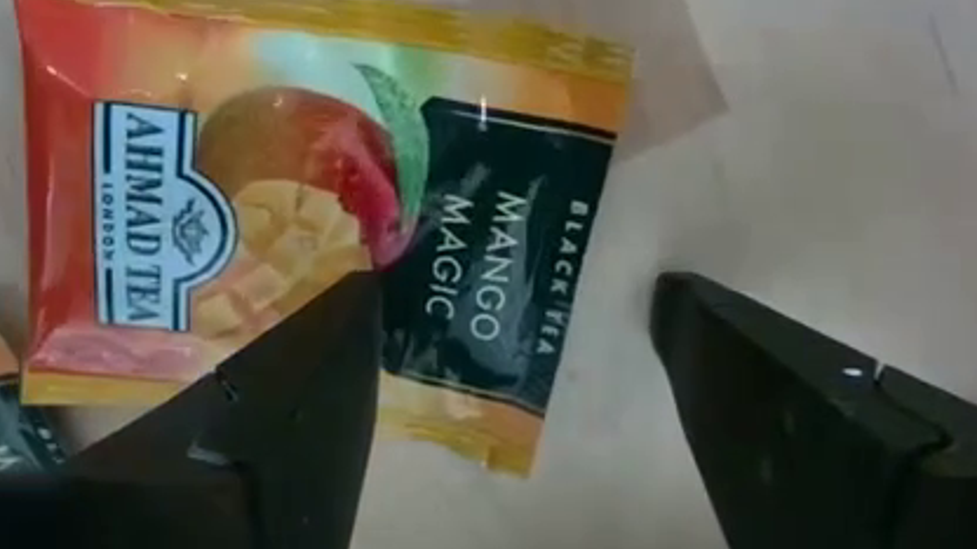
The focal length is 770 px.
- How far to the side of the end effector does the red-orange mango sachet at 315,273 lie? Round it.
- Probably 3 centimetres left.
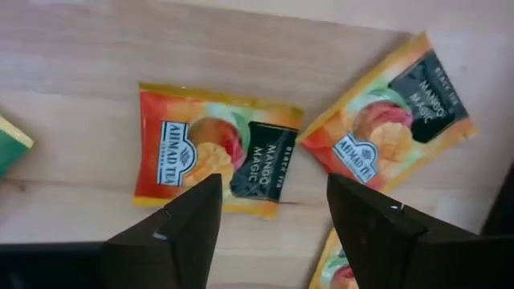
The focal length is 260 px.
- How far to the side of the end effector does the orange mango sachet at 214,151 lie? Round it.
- Probably 3 centimetres left.
